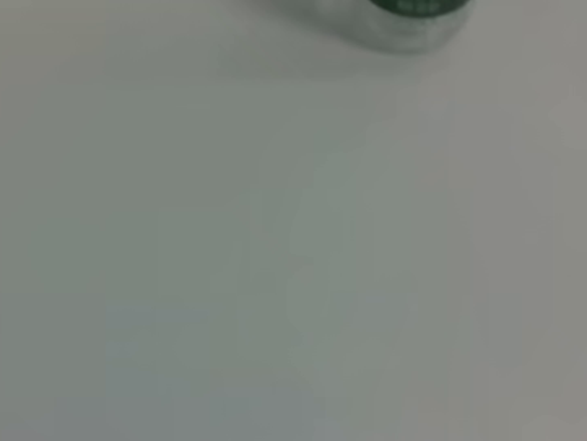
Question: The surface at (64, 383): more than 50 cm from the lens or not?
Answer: No.

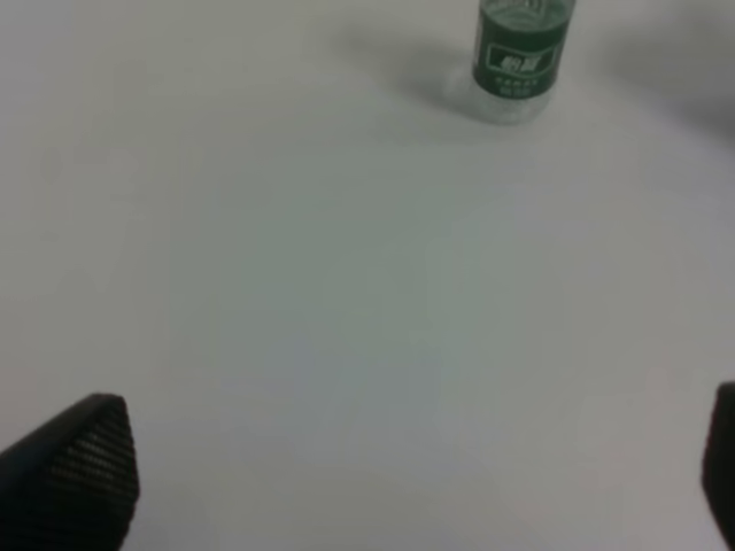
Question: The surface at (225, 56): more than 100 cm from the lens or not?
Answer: No.

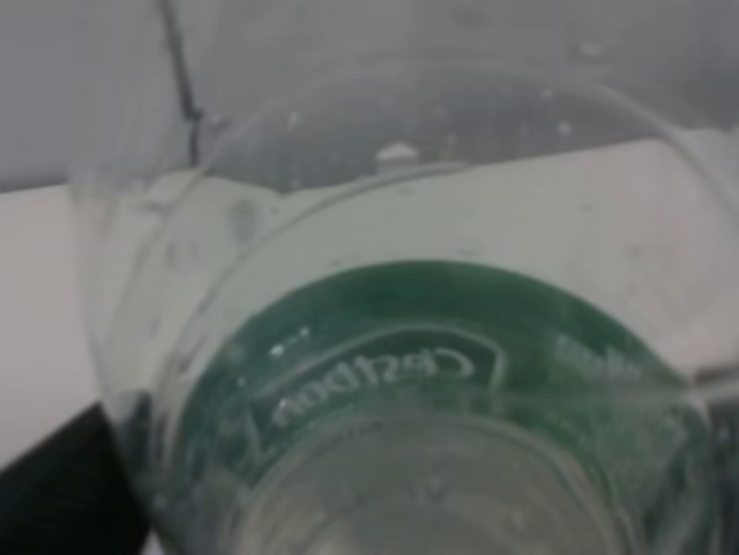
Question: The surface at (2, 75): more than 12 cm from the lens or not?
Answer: Yes.

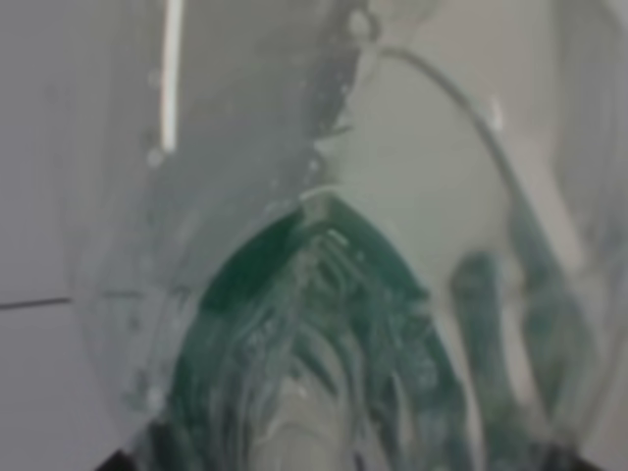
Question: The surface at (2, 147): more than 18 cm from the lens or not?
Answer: Yes.

